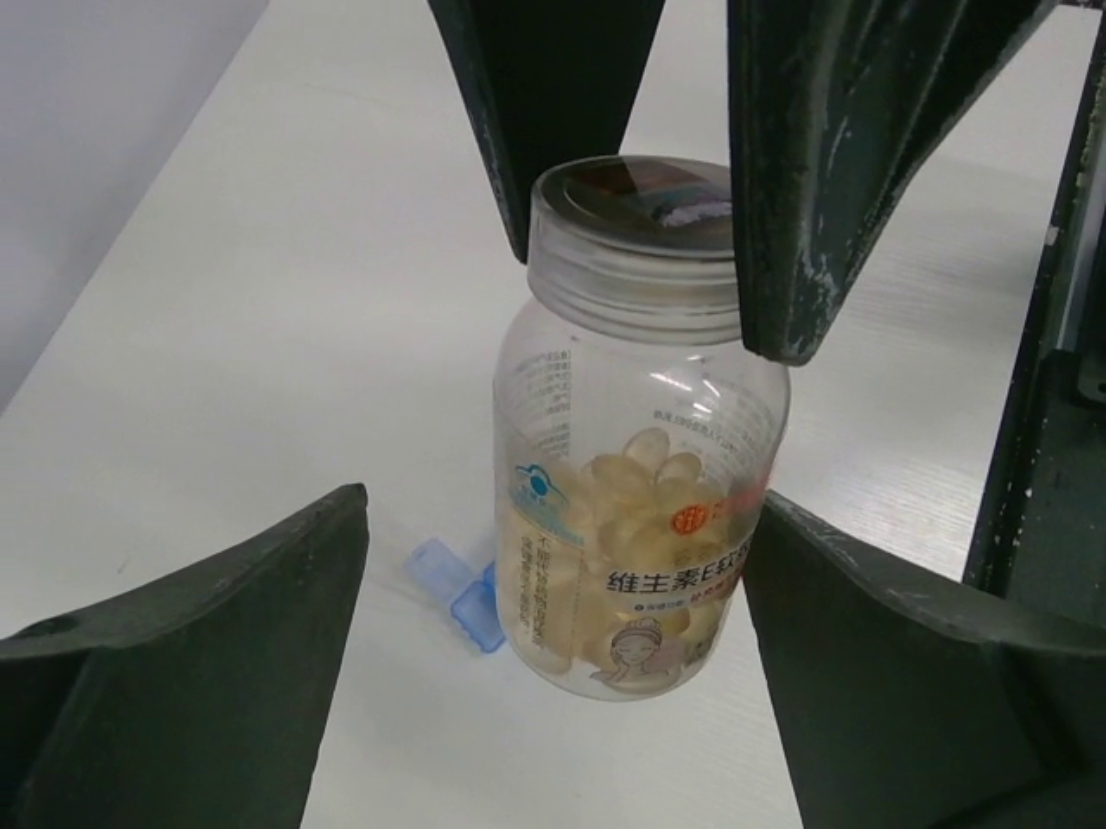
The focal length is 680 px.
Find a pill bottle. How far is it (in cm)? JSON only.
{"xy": [640, 418], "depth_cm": 10.1}
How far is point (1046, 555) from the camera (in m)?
0.39
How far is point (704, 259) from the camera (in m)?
0.09
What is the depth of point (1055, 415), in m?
0.42
